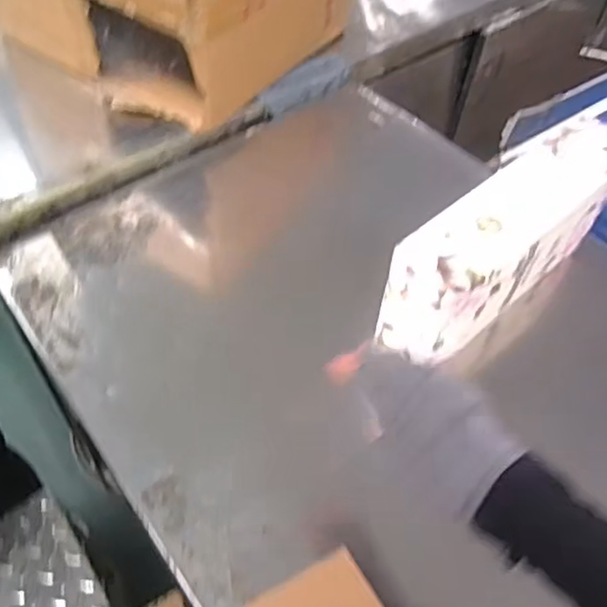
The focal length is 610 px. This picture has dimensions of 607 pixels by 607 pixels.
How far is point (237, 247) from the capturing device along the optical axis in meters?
1.153

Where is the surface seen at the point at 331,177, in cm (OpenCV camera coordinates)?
(4.5, -22.8, 110.5)

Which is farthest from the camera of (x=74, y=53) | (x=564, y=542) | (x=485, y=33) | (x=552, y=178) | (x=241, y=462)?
(x=485, y=33)

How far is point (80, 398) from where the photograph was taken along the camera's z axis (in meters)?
0.695

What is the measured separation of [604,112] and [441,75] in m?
0.362

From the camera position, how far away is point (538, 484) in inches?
16.68

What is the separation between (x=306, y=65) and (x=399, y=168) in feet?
0.809

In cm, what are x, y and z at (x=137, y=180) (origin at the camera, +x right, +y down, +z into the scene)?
(-26.7, -19.4, 93.8)

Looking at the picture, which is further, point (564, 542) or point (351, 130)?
point (351, 130)

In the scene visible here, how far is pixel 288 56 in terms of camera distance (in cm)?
101.1

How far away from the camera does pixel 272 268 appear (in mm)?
1170

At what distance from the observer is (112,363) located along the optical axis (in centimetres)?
71.9

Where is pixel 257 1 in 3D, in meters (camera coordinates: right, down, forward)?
(-0.071, -0.443, 0.885)

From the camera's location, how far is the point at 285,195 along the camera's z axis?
112.5 cm

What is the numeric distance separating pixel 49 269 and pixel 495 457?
0.628 m

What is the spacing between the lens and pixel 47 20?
38.46 inches

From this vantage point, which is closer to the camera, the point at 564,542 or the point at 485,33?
the point at 564,542

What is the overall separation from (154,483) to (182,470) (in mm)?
32

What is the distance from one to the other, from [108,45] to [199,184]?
0.995ft

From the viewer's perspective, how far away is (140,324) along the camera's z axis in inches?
30.15

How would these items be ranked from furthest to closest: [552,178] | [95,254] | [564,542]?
[95,254]
[552,178]
[564,542]

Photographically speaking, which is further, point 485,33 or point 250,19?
point 485,33

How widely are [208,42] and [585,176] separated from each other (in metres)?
0.515
